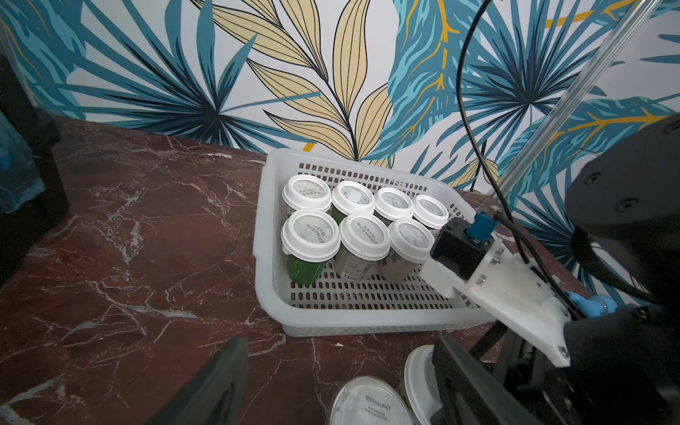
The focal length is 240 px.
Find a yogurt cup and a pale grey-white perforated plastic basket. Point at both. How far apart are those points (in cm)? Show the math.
Yogurt cup: pixel (310, 232), depth ≈ 29.4 cm
Pale grey-white perforated plastic basket: pixel (338, 312), depth ≈ 19.8 cm
Difference across the image ≈ 6.4 cm
Depth difference = 29.4 - 19.8 = 9.6 cm
Distance = √(difference across the image² + depth difference²) = √(6.4² + 9.6²) = 11.5 cm
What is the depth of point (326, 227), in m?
0.306
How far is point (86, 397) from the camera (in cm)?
19.1
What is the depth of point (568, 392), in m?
0.128
